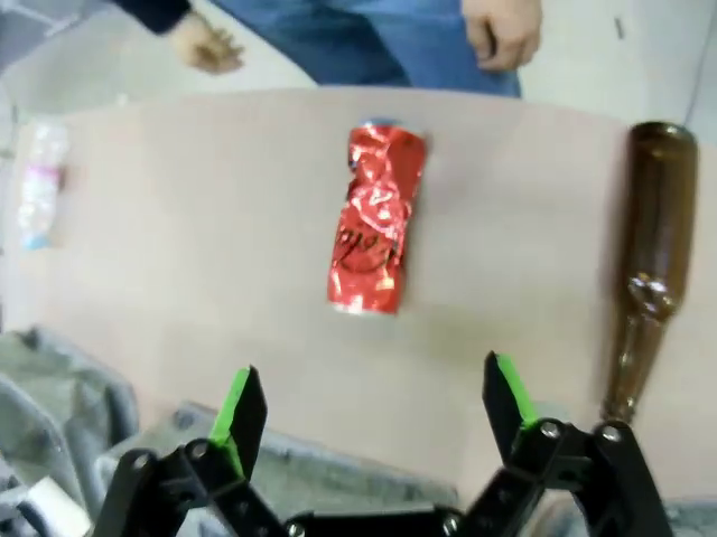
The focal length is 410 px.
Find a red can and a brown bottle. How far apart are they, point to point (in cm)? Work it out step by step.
Red can: at (375, 219), depth ≈ 22.1 cm
Brown bottle: at (655, 224), depth ≈ 17.4 cm
Difference in the image plane ≈ 14.9 cm
Depth difference = 22.1 - 17.4 = 4.7 cm
Straight-line distance = √(difference in the image plane² + depth difference²) = √(14.9² + 4.7²) = 15.6 cm
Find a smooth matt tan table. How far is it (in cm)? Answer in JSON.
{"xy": [169, 257], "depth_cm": 33.1}
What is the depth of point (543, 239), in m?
0.218
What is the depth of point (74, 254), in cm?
39.2
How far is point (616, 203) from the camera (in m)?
0.198
